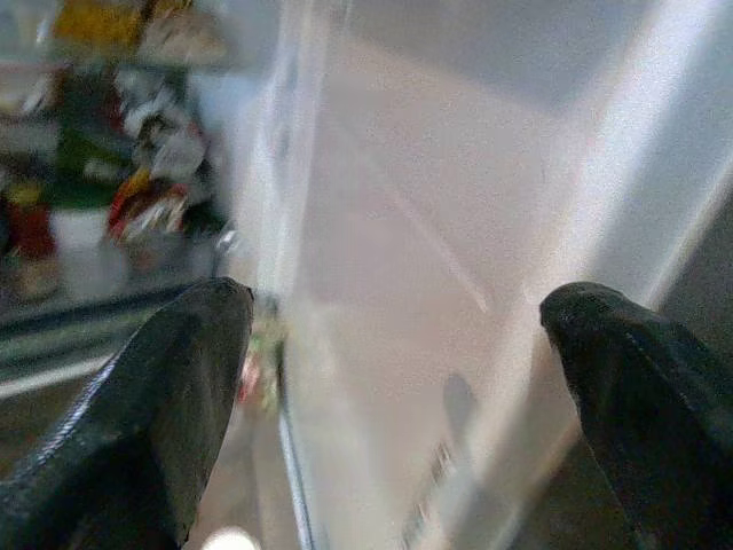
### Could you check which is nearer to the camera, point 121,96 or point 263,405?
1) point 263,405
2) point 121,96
1

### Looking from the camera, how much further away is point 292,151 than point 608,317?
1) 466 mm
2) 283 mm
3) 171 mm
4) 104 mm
1

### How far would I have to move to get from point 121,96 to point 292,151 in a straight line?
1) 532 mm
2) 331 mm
2

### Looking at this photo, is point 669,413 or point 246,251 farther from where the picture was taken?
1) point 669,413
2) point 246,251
2

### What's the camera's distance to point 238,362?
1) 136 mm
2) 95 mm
2

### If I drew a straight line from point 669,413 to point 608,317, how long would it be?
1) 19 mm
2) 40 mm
1

